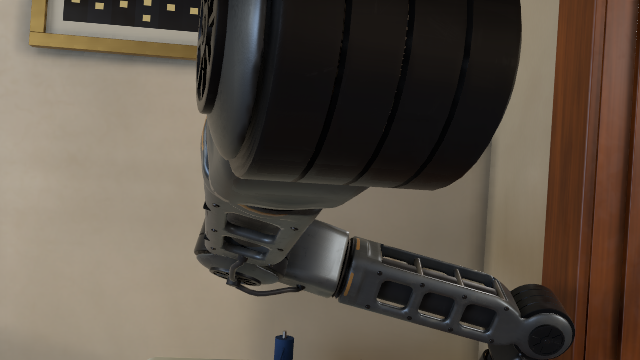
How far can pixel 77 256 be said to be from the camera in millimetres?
1066

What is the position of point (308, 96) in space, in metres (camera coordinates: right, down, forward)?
(-0.004, -0.028, 0.190)

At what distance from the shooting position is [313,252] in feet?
2.02

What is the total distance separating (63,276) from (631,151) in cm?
98.3

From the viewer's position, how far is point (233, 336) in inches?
43.07

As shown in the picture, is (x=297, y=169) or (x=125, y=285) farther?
(x=125, y=285)

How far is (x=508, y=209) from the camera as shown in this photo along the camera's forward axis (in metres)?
1.04

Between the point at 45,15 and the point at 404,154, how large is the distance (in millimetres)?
1025

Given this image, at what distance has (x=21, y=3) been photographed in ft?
3.46

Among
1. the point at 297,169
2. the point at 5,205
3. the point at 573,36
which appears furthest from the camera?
the point at 5,205

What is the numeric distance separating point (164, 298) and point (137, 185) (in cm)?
22.4

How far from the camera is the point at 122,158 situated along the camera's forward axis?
42.25 inches

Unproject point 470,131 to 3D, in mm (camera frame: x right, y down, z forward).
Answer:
(57, -19, 214)

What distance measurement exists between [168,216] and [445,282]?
2.052ft

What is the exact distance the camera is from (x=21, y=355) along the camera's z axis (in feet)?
3.47

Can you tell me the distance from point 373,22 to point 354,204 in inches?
36.78

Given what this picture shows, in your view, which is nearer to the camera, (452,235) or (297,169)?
(297,169)

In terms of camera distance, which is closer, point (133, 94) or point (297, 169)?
point (297, 169)

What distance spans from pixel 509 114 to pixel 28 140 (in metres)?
0.91

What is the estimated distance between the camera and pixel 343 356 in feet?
3.65

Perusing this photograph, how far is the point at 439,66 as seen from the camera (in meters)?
0.20

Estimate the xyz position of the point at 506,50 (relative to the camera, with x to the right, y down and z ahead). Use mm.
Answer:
(68, -47, 205)

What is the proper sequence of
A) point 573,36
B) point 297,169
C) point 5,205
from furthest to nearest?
point 5,205 > point 573,36 > point 297,169
